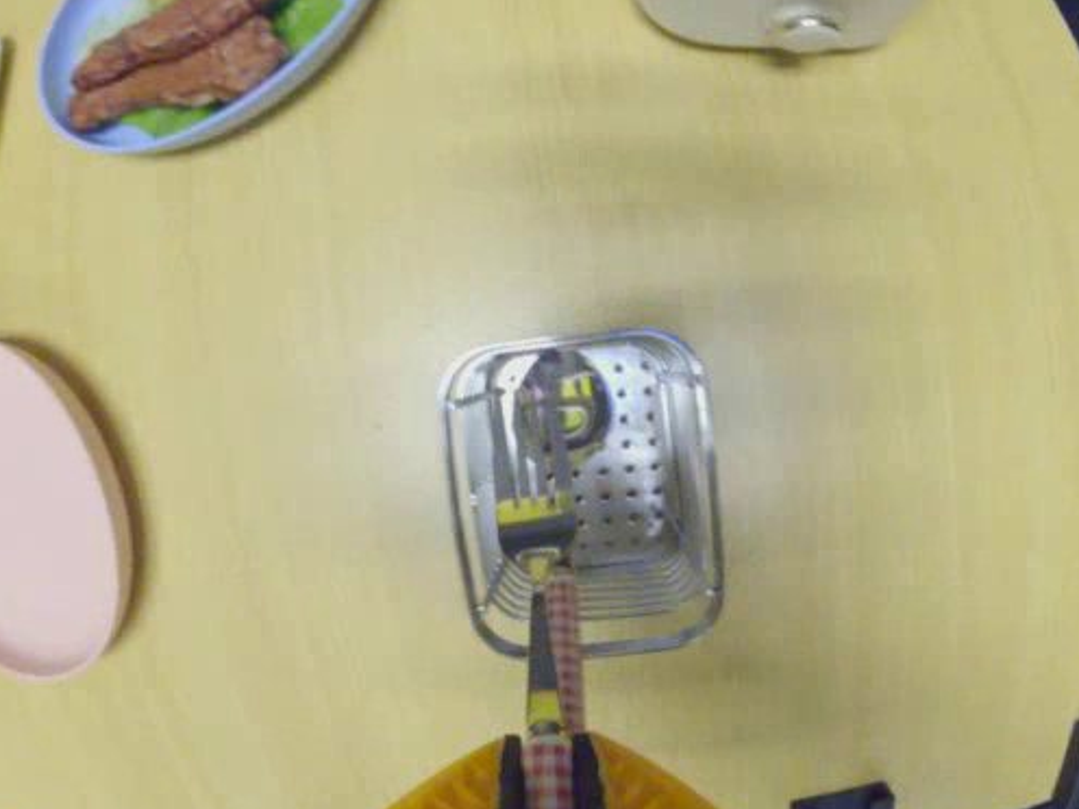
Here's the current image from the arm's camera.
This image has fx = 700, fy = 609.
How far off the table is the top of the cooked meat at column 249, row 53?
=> It reaches 3.9 centimetres.
